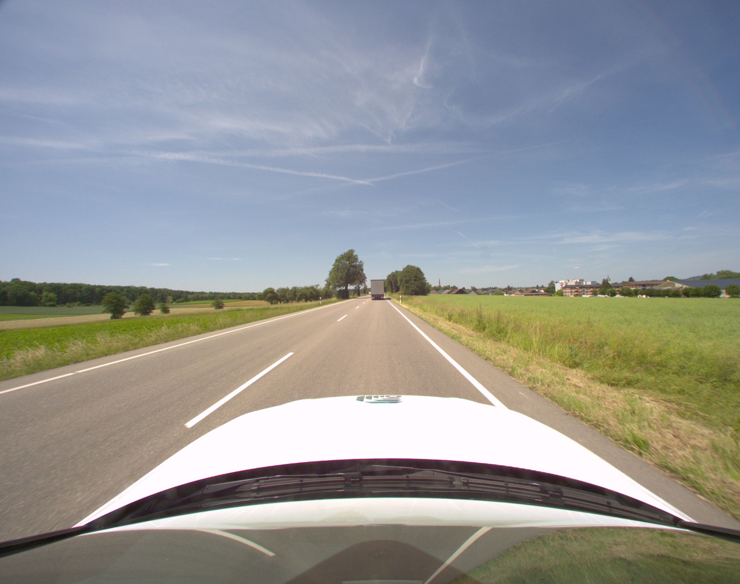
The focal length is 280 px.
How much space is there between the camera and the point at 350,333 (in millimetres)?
10564

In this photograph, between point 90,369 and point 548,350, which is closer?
point 90,369

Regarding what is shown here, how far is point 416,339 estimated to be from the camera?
8.75m

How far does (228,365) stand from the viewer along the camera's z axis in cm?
590

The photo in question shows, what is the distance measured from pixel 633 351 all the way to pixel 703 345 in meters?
1.14

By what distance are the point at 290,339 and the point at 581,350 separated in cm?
827

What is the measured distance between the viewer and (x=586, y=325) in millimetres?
9296

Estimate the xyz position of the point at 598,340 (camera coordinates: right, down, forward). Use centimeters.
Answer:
(655, 145, 811)

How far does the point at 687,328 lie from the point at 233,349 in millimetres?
12817

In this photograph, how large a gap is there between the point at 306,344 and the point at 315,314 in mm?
12360

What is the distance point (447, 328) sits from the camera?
1117 cm

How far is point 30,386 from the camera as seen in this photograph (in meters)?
4.72

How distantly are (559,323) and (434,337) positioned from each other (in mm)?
5573

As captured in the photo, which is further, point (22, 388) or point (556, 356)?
point (556, 356)

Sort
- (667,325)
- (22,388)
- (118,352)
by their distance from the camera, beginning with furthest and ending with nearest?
1. (667,325)
2. (118,352)
3. (22,388)

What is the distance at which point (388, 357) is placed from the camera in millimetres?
6378

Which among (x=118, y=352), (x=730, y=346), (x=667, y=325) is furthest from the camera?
(x=667, y=325)

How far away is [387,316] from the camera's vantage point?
17674 mm

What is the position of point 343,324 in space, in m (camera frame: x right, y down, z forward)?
(-1.55, 1.64, 13.60)

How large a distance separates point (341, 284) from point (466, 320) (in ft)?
199

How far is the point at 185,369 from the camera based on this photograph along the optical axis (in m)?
5.67

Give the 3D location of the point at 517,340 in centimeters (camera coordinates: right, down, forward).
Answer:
(442, 153, 863)

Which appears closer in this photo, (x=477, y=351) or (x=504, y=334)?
(x=477, y=351)
